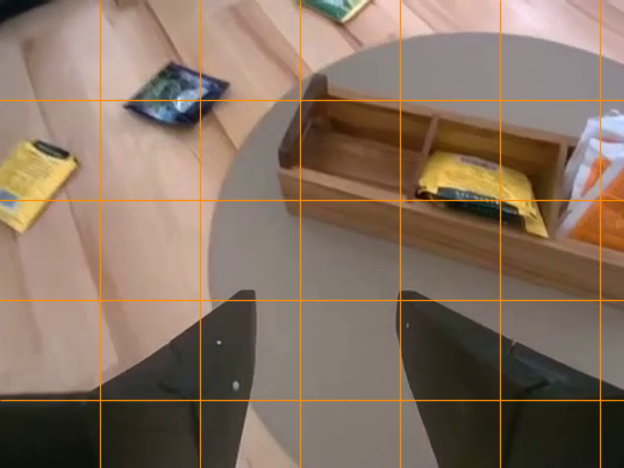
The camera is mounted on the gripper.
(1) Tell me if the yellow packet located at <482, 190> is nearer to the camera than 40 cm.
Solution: yep
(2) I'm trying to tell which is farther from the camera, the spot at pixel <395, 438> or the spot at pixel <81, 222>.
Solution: the spot at pixel <81, 222>
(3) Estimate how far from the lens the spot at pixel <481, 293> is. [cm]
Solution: 26.9 cm
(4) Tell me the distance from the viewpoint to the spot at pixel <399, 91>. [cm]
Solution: 34.7 cm
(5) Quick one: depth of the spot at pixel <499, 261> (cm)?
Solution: 26.2 cm
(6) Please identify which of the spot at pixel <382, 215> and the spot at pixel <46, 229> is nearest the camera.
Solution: the spot at pixel <382, 215>
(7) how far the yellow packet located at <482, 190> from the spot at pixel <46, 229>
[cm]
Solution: 31.2 cm
